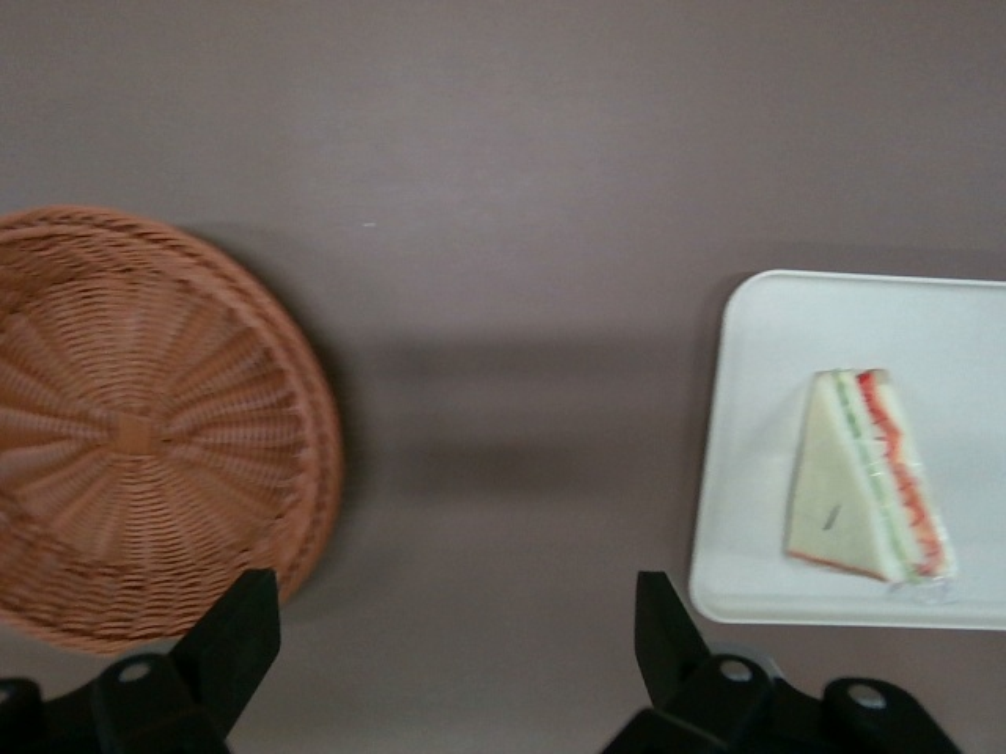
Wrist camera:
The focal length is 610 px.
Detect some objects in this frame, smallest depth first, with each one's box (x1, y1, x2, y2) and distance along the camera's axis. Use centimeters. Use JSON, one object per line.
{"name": "sandwich", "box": [784, 369, 957, 583], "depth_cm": 37.2}
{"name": "brown wicker basket", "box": [0, 206, 343, 653], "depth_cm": 41.6}
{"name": "white tray", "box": [690, 270, 1006, 630], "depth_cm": 42.7}

